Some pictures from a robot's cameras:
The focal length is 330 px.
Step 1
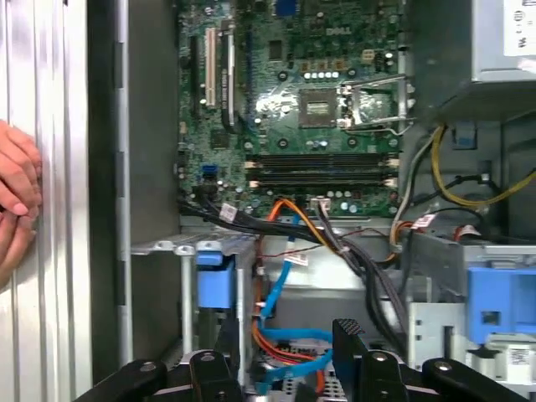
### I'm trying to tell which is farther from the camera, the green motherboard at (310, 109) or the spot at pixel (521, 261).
green motherboard at (310, 109)

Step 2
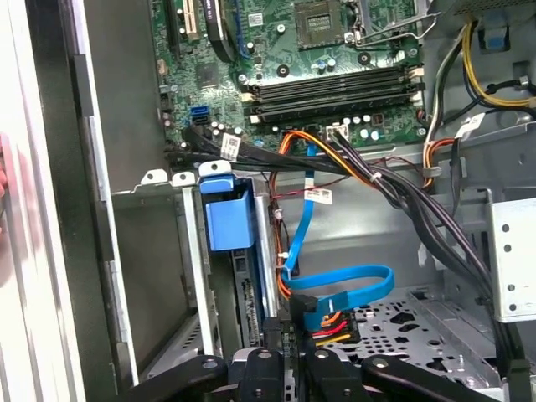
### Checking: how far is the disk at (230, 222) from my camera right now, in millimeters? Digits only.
179

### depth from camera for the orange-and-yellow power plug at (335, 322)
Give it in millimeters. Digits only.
183

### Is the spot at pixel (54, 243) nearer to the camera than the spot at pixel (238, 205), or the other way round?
spot at pixel (238, 205)

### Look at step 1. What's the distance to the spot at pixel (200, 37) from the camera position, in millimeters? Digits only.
378

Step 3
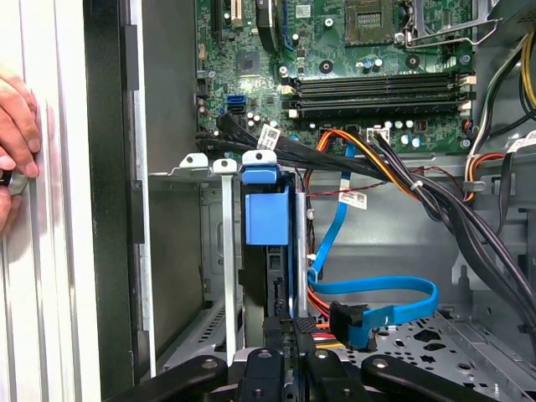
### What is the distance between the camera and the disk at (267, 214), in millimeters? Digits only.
169

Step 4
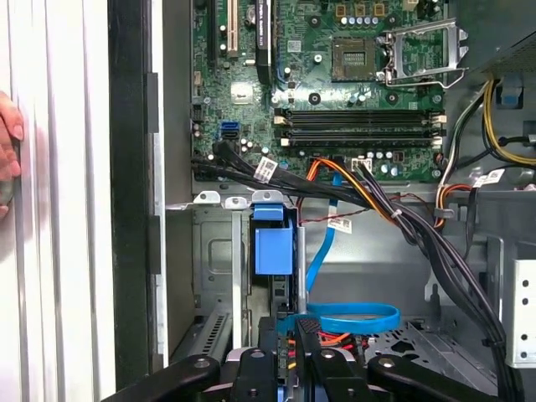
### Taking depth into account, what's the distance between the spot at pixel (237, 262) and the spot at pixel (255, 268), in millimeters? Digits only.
12

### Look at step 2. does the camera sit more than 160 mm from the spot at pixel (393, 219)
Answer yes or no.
Yes.

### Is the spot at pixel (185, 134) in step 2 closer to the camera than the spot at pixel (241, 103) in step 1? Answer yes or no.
Yes.

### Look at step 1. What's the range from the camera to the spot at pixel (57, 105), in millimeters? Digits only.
422

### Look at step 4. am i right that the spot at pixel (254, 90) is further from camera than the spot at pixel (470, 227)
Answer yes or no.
Yes.

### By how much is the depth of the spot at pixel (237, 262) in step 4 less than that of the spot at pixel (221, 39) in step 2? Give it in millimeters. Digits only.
57

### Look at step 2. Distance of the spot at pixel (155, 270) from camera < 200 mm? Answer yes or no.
No.

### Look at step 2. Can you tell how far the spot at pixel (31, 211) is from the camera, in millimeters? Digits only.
359

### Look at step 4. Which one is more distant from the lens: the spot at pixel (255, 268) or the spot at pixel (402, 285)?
spot at pixel (402, 285)

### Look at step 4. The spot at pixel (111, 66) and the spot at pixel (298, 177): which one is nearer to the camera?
spot at pixel (111, 66)

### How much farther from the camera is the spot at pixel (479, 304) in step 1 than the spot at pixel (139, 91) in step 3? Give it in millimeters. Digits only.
40

